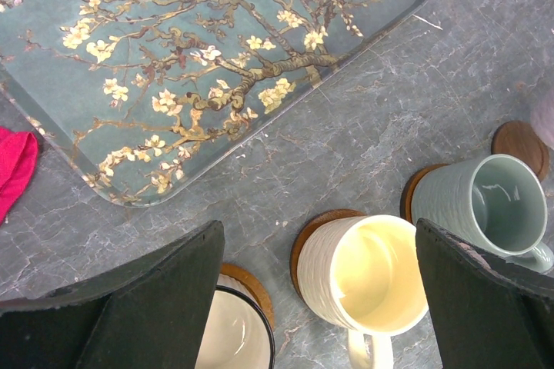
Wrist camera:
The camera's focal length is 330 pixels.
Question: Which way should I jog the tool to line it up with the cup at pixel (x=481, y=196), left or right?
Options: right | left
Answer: right

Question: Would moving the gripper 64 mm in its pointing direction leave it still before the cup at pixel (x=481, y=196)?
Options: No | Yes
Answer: Yes

